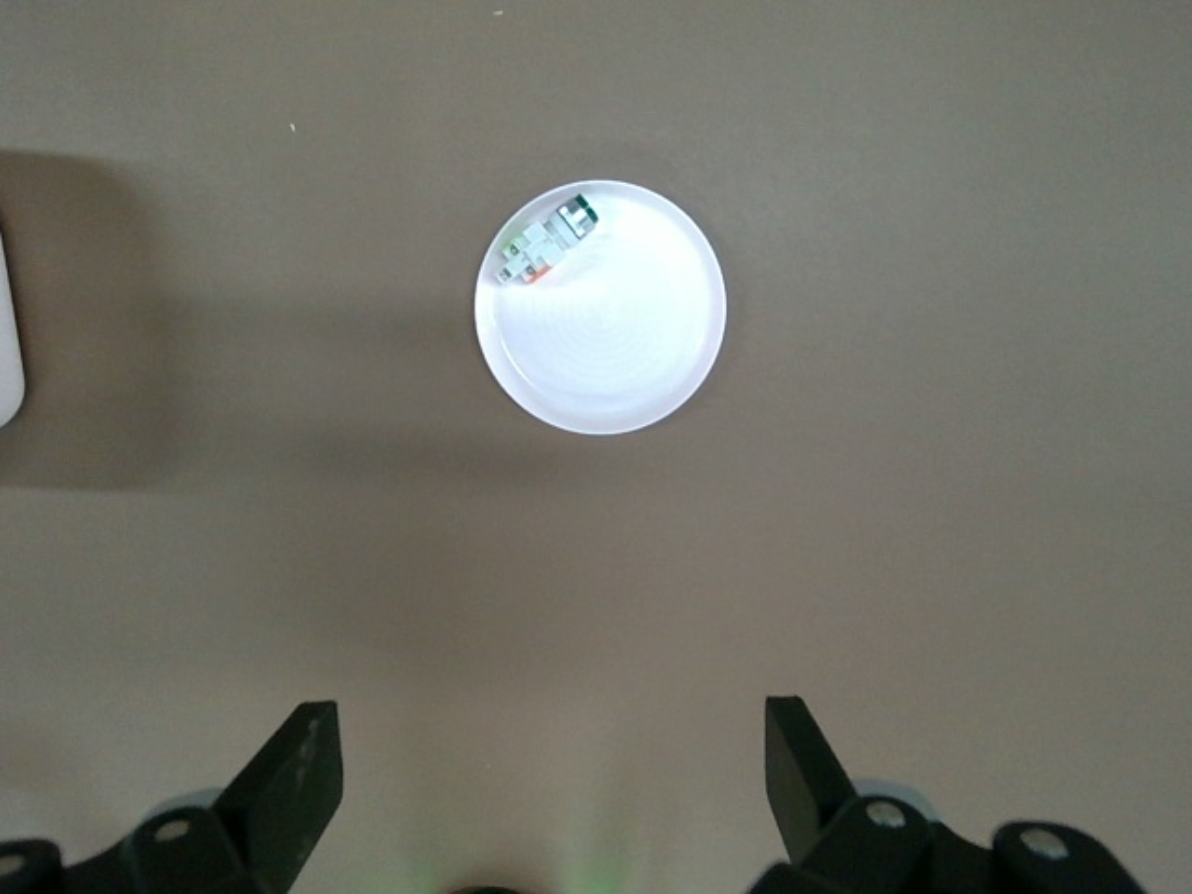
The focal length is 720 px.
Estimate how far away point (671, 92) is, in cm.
50.6
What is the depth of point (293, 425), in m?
0.573
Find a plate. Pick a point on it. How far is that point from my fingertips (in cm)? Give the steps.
Where the fingertips would meet: pixel (552, 712), depth ≈ 16.4 cm
Plate: pixel (602, 345), depth ≈ 55.1 cm
Forward = object depth - fingertip depth = 55.1 - 16.4 = 38.7 cm
Right of the fingertips ≈ 1.3 cm
Down from the fingertips ≈ -13.9 cm
Total distance = √(forward² + right² + down²) = √(38.7² + 1.3² + (-13.9)²) = 41.1 cm
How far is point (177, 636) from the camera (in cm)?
62.3
